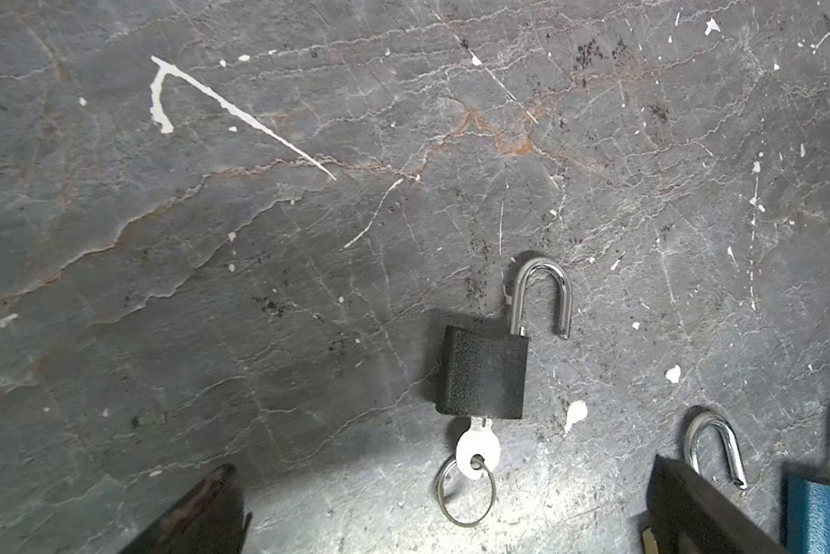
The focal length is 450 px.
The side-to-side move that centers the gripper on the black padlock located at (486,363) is 0.5 in to the right.
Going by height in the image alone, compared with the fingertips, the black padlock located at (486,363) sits higher.
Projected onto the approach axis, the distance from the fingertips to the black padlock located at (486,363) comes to 2.4 in.
